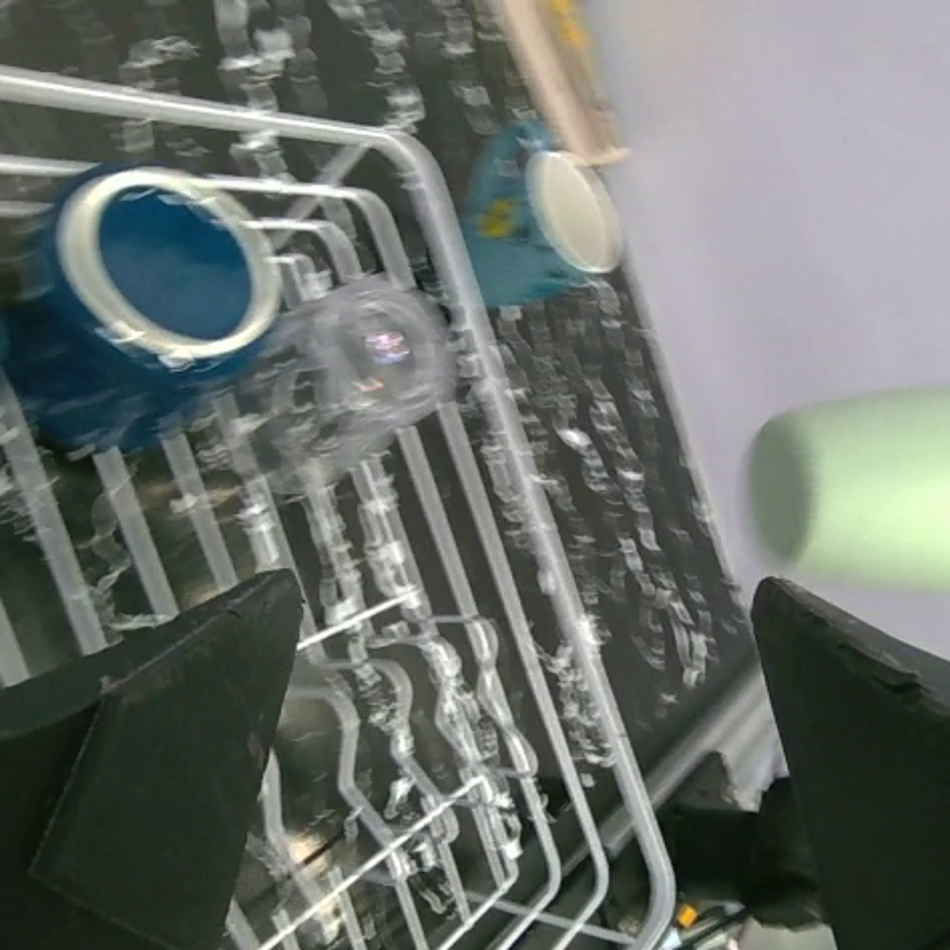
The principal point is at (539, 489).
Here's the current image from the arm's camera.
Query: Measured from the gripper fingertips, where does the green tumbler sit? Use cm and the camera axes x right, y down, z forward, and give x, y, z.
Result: (11.2, -2.0, 9.8)
